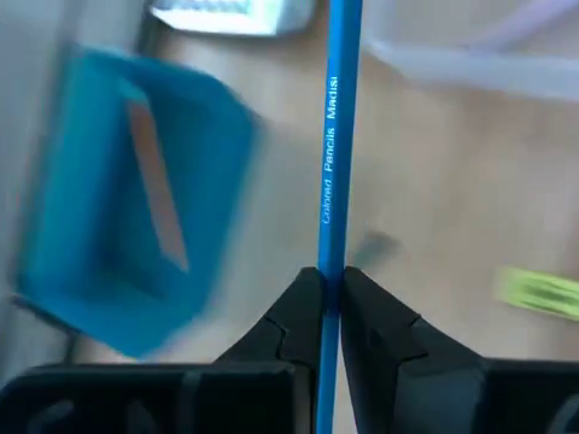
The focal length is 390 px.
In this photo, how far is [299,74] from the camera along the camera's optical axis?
0.274 meters

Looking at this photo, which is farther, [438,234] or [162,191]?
[162,191]

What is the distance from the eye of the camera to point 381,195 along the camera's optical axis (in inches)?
9.95

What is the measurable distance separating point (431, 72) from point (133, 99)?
0.228m

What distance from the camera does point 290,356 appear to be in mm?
60

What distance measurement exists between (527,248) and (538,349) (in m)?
0.058

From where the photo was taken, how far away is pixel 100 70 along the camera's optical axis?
0.984 feet

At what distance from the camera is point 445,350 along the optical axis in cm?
6.1

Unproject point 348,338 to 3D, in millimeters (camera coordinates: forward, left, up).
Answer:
(84, -13, -26)

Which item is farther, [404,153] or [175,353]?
[175,353]

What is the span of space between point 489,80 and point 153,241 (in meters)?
0.268

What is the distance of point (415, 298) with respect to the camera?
0.245 m

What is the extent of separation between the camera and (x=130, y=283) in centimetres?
33.8

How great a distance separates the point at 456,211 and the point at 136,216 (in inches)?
9.74

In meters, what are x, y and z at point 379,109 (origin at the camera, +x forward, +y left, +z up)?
(0.253, -0.058, 0.070)

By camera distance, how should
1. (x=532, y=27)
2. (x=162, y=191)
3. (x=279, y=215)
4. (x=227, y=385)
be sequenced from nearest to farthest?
(x=227, y=385), (x=532, y=27), (x=279, y=215), (x=162, y=191)

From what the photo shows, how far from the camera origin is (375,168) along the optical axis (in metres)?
0.254

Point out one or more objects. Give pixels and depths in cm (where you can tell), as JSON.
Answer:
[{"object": "yellow-green eraser", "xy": [554, 297], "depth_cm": 21.4}, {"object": "tan pencil", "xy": [155, 198], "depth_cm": 32.2}, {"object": "blue pencil", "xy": [334, 157]}]
